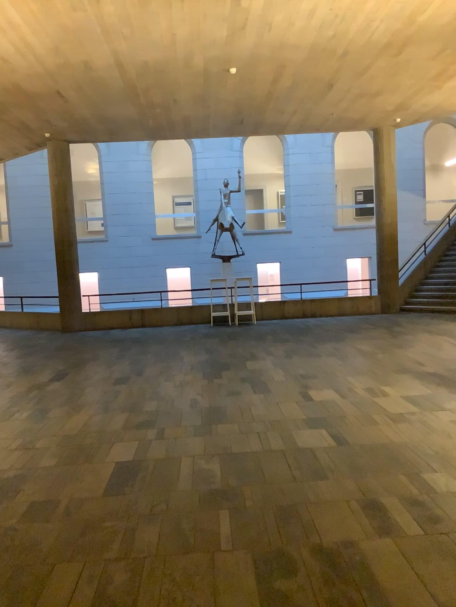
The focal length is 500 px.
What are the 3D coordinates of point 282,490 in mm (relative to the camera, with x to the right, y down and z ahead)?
(367, 1283, 3332)

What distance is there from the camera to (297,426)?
457 centimetres

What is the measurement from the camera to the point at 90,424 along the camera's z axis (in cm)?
488

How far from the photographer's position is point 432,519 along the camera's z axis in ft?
9.55

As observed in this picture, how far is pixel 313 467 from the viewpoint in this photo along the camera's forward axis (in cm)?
369

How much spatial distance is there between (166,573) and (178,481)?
103 centimetres

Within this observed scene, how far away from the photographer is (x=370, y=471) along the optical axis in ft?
11.7

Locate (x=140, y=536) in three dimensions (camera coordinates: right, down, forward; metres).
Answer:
(-0.49, 1.36, 2.87)

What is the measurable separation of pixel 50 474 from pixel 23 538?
0.90 metres

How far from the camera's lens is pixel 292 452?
3.97m

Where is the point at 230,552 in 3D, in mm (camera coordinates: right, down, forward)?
(18, 1356, 2672)

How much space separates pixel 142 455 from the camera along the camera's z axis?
159 inches

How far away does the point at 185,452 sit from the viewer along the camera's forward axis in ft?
13.4

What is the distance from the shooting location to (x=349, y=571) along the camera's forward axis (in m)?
2.46
